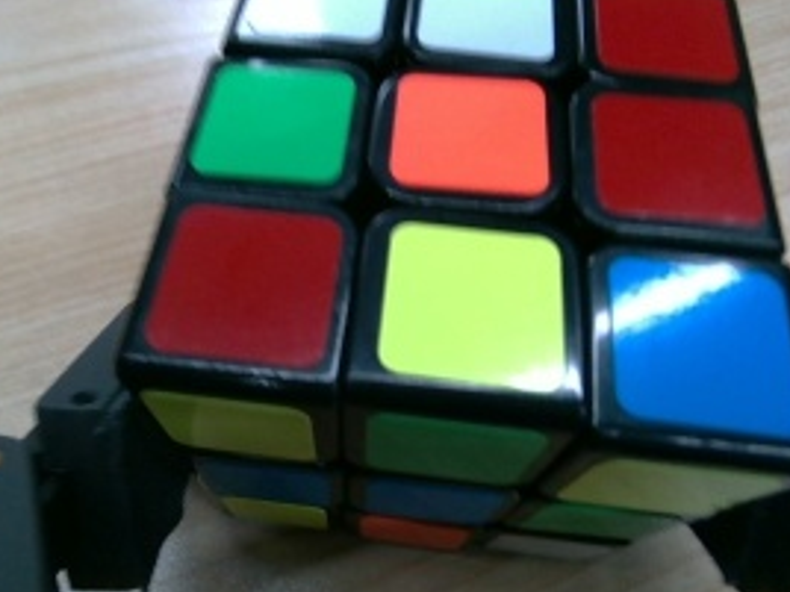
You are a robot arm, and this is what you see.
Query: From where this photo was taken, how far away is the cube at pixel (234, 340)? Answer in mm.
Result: 49 mm
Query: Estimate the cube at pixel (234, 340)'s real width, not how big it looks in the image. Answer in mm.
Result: 16 mm
